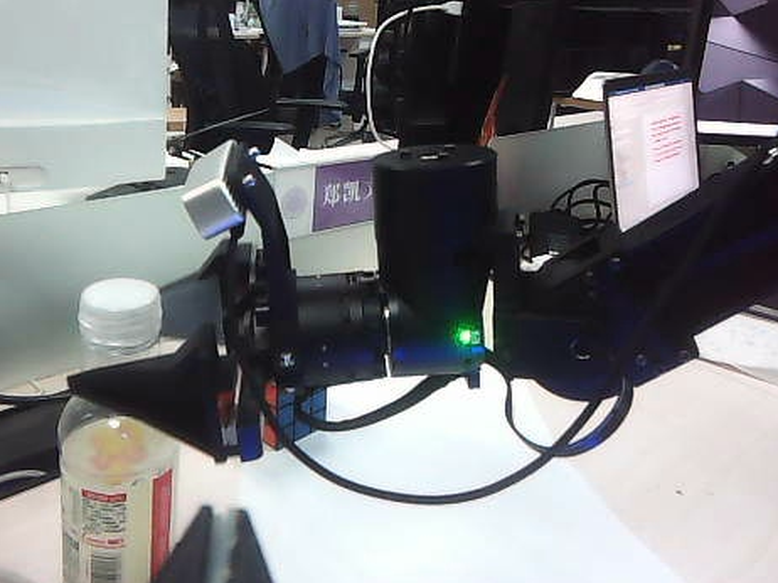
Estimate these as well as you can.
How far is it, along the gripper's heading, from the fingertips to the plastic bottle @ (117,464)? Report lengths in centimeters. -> About 21.5 cm
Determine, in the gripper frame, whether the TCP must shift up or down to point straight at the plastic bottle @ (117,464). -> Down
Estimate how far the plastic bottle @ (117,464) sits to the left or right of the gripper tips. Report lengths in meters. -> 0.085 m to the left
